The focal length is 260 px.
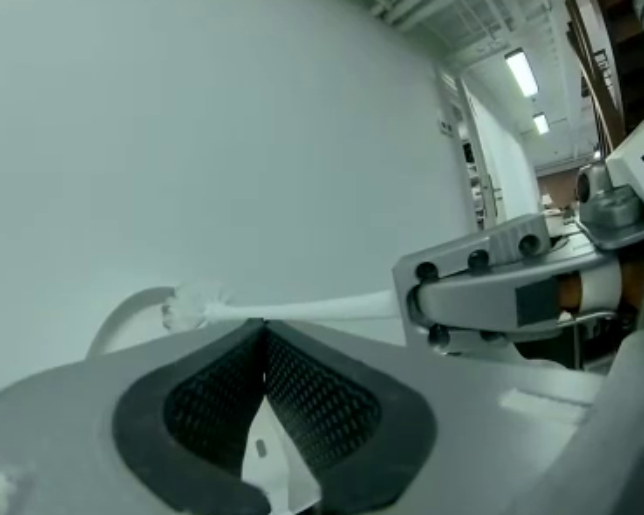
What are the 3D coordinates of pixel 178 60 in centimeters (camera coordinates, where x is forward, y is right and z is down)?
(51.4, -37.6, -53.4)

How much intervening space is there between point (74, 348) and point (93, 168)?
1.291ft

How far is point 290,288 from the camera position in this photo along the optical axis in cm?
77.2

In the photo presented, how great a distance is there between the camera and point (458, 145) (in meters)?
1.834

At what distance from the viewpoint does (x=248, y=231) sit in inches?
26.66

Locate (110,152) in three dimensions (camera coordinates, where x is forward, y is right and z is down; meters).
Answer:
(0.429, -0.463, -0.216)

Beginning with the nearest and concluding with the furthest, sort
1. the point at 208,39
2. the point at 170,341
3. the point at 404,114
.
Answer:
1. the point at 170,341
2. the point at 208,39
3. the point at 404,114

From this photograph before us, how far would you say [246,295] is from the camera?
2.221 ft

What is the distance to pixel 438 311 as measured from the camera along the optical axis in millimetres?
150

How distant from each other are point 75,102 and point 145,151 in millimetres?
212

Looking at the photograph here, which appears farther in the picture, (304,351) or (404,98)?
(404,98)

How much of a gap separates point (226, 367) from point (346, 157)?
97.0 cm

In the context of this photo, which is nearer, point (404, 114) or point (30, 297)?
point (30, 297)

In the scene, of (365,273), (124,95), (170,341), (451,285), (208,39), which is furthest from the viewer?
(365,273)

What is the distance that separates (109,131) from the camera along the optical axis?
1.378ft

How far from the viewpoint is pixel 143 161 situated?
0.482 metres

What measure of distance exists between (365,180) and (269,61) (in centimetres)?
58.1

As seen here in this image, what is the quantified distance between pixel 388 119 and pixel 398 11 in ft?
3.047

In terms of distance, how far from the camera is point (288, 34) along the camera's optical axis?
78.5 cm

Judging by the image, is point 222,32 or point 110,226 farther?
point 222,32

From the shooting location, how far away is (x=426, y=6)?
125.4 cm

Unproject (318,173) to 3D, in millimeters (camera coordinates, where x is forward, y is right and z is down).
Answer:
(854, -6, -277)

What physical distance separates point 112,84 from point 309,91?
26.34 inches
